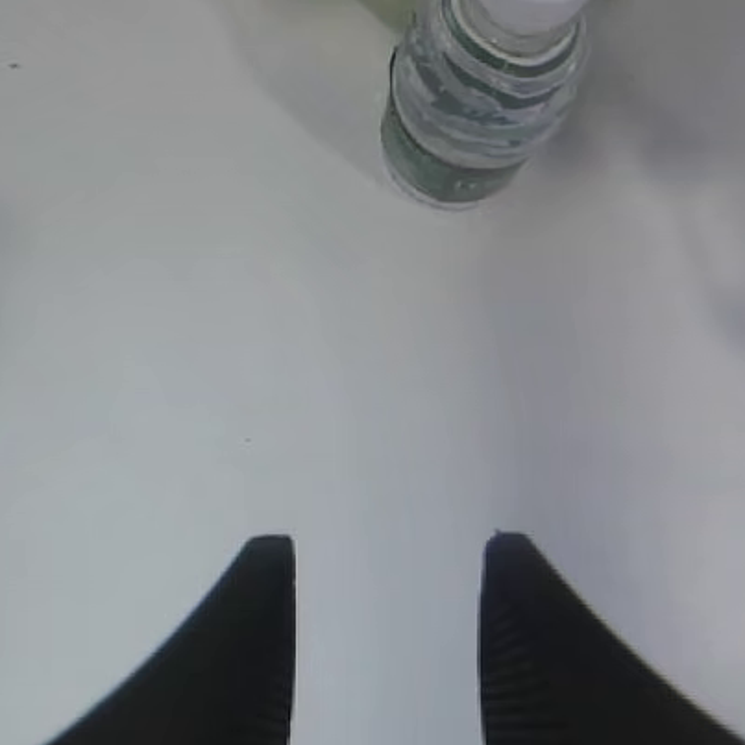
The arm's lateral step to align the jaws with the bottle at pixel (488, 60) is 1.1 in to the right.
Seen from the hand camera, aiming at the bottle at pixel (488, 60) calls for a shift up.
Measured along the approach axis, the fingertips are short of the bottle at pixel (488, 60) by 6.6 in.
